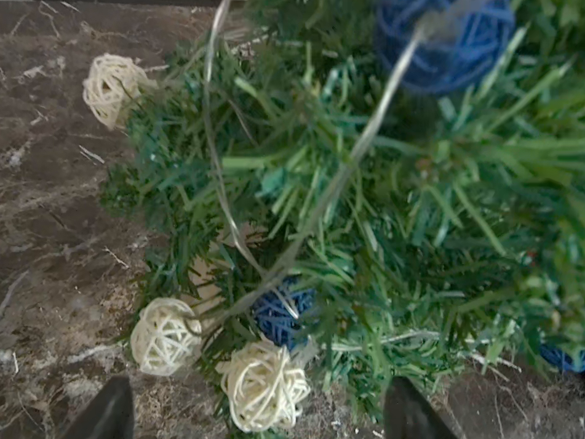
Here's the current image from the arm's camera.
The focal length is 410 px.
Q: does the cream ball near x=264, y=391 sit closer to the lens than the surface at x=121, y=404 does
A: nope
